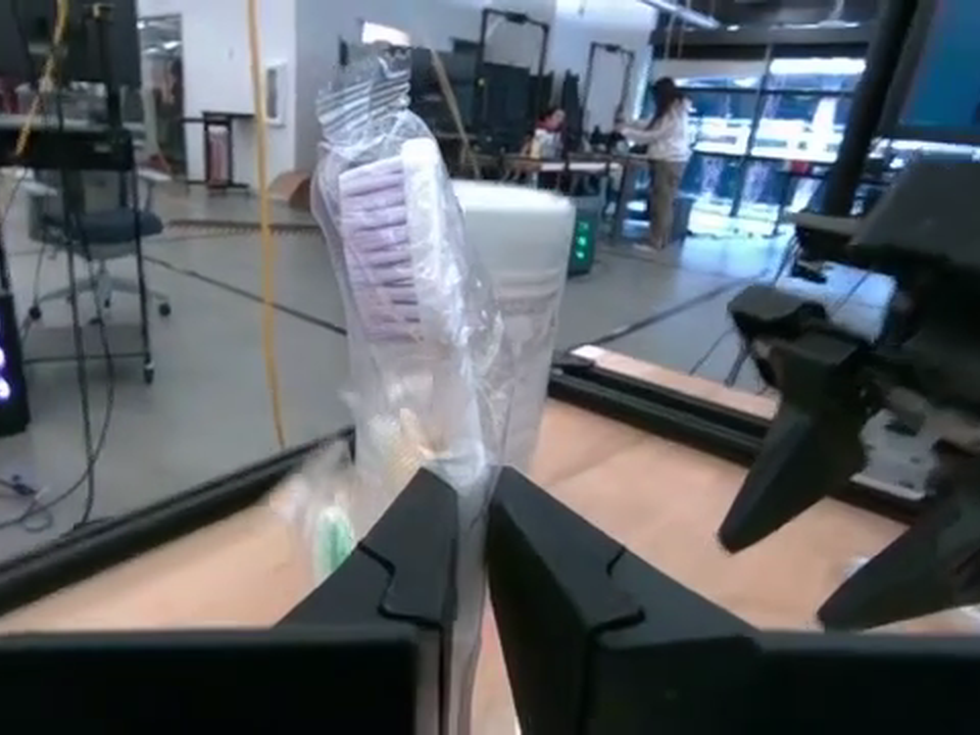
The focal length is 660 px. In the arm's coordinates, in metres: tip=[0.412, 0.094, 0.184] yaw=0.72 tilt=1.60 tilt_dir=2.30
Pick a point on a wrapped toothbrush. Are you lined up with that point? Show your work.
Wrapped toothbrush: at (399, 205)
Spot straight below the gripper: (466, 489)
Offset right in the picture ~ -0.016 m
Offset up in the picture ~ 0.018 m
Picture right, in the arm's axes = (cos(yaw), sin(yaw)) = (cos(0.72), sin(0.72)) = (0.752, 0.659)
Picture up, in the arm's axes = (-sin(yaw), cos(yaw)) = (-0.659, 0.752)
Move = offset right * picture right + offset up * picture up = -0.016 * (0.752, 0.659) + 0.018 * (-0.659, 0.752) = (-0.024, 0.003) m
Goal = tip + move = (0.412, 0.094) + (-0.024, 0.003) = (0.388, 0.097) m
Distance to move = sqrt((-0.024)**2 + 0.003**2) = 0.024 m
Lined up (within 0.02 m)? 0.024 >= 0.02, so no
